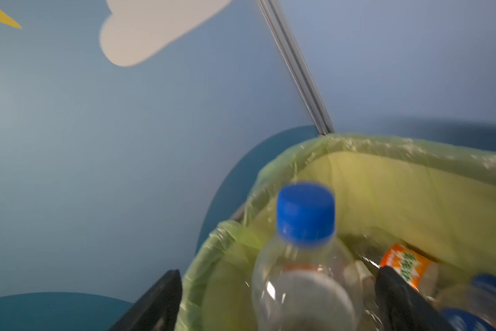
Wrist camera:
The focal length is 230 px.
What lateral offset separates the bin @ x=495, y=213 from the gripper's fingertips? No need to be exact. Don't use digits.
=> Right by one hundred seventy-four millimetres.
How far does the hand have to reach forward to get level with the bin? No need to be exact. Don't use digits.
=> Seventy-two millimetres.
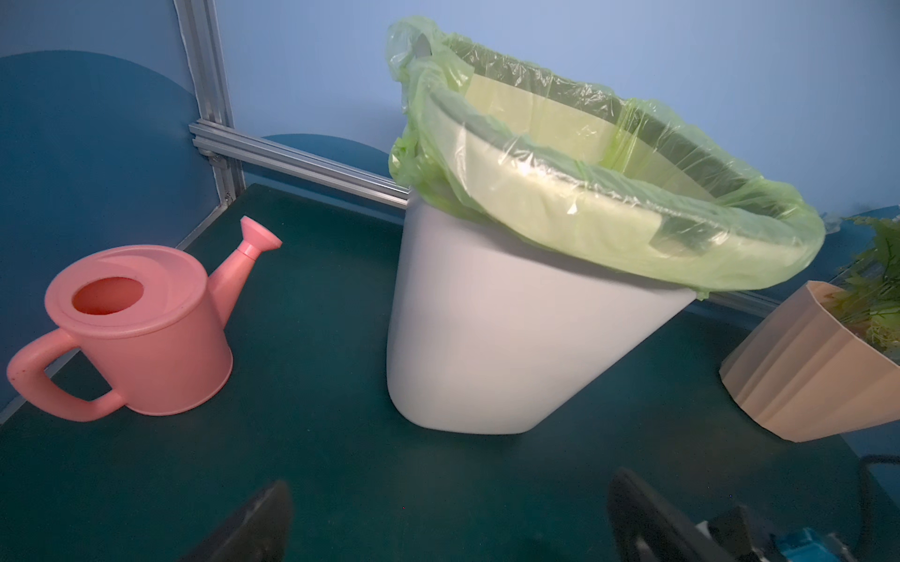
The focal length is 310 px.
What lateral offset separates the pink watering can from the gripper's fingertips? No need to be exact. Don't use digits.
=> Left by two hundred twenty-five millimetres.
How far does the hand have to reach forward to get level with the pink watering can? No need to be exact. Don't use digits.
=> One hundred fifty-three millimetres.
